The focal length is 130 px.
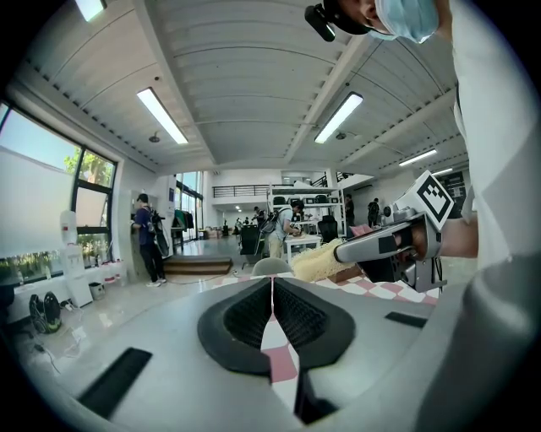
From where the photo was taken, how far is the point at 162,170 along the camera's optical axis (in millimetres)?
2941

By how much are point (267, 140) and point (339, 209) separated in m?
2.737

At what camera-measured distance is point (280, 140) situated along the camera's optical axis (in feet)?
8.828

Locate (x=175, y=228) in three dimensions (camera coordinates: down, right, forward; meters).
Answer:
(0.399, -3.059, 3.492)

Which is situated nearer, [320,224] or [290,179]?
[320,224]

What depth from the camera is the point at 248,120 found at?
1.928 metres

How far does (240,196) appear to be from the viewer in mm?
4820

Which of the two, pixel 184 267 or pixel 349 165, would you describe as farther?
pixel 349 165

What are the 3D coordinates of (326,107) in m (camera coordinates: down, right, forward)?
(-1.824, 0.922, 1.666)

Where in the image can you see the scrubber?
(323, 261)

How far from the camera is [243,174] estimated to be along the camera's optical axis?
484.4cm

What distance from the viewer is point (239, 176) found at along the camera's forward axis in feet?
15.858

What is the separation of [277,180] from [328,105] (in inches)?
136.16

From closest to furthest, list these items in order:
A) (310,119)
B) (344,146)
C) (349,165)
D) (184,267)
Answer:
1. (310,119)
2. (184,267)
3. (344,146)
4. (349,165)

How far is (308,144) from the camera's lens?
2.875m

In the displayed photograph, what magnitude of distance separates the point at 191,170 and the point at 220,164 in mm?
813

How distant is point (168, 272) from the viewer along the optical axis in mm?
2306

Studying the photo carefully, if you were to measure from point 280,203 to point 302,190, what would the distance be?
0.709m
